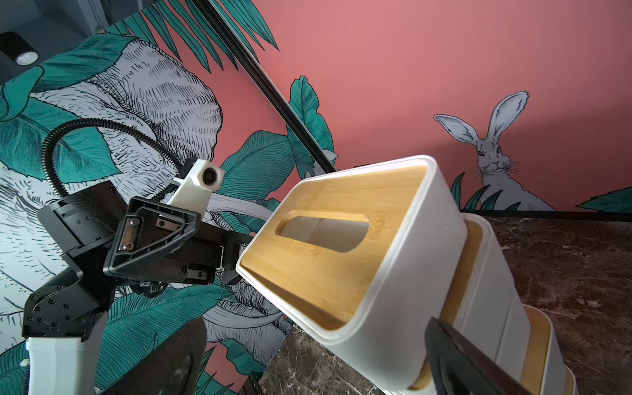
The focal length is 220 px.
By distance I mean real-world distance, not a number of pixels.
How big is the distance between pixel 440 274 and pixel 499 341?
0.260 feet

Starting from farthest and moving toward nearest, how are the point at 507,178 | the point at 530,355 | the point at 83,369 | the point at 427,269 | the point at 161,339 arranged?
1. the point at 161,339
2. the point at 507,178
3. the point at 83,369
4. the point at 530,355
5. the point at 427,269

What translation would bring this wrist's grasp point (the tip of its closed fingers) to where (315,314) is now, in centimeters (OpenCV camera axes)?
(0.1, 0.5, 2.3)

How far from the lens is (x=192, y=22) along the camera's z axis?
0.650 metres

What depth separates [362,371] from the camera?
11.7cm

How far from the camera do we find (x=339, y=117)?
0.710 meters

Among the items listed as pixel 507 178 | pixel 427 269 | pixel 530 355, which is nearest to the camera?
pixel 427 269

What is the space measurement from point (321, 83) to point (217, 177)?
1.666 ft

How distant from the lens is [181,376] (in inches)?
3.16

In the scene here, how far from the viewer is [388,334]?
0.107m

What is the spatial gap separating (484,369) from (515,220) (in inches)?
25.33

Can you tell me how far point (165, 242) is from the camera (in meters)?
0.185

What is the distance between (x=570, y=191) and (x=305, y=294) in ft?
2.077

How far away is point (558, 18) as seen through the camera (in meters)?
0.318

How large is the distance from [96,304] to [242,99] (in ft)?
2.123

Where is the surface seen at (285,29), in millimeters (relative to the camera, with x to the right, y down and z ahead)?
(-73, -438, 597)

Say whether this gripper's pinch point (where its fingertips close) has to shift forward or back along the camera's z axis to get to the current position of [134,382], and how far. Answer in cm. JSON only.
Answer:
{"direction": "back", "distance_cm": 3.4}

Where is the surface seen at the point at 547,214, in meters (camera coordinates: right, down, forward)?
(0.543, 0.024, 0.511)

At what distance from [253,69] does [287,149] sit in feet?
0.880

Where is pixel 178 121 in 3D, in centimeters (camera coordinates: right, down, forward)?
(-38.4, -21.7, 63.4)

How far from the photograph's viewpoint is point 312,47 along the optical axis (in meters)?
0.592

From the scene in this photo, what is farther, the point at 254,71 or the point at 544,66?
the point at 254,71

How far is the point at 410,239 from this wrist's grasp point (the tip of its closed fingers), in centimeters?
6.3

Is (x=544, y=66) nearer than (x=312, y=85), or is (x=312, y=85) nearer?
(x=544, y=66)

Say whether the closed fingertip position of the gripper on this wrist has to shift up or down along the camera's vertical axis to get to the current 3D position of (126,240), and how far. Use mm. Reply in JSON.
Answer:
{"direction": "up", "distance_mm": 22}

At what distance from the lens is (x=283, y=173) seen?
825mm

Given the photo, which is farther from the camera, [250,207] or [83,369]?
[250,207]
